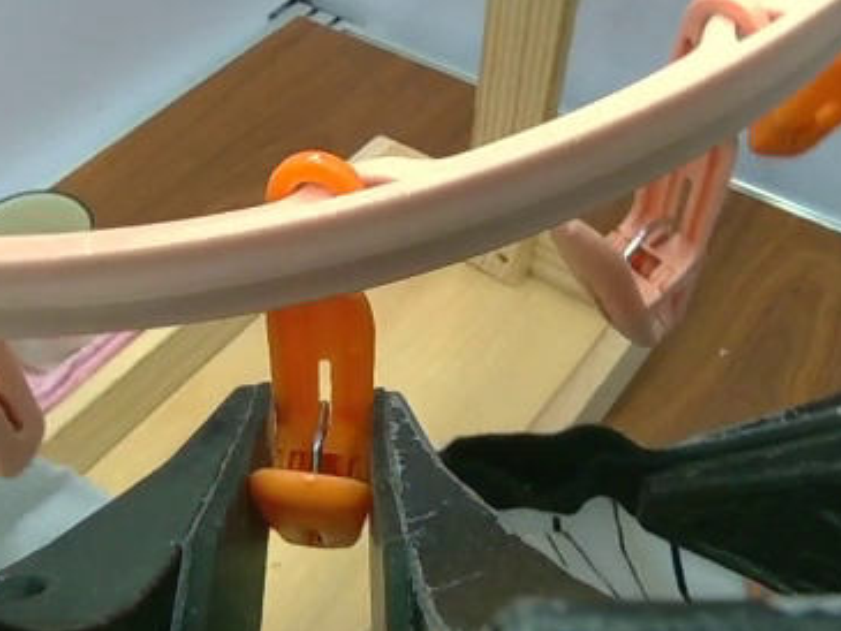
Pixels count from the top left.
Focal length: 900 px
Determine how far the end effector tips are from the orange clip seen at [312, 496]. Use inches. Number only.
0.9
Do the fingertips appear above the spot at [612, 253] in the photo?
no
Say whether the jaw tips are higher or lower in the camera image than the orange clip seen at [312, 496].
higher
